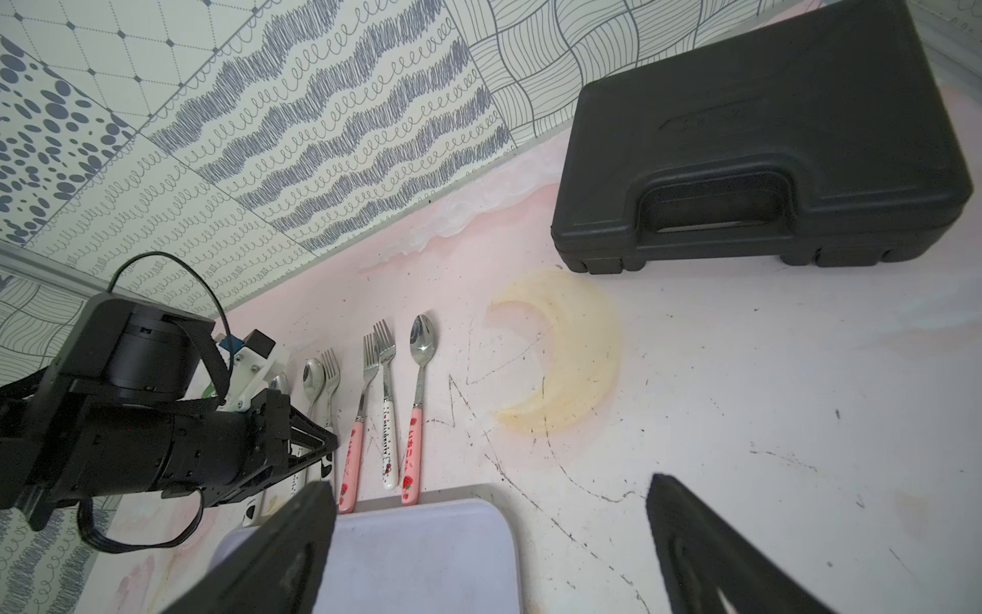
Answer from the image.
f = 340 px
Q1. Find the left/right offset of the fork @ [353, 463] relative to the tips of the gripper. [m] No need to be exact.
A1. Maybe 0.14 m left.

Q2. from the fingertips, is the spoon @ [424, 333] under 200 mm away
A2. No

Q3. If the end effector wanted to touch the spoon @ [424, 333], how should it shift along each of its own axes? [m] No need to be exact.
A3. It's 0.07 m left, 0.11 m down and 0.27 m forward.

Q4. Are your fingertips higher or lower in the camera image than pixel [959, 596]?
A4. In the camera image, the fingertips appear higher than pixel [959, 596].

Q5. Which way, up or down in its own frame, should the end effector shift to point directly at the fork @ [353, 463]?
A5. In the gripper's own frame, pointing straight at the fork @ [353, 463] requires the gripper to move down.

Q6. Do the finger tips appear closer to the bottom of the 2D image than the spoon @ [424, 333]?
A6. Yes.

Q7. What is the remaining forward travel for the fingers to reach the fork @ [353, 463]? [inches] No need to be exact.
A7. 7 in or so.

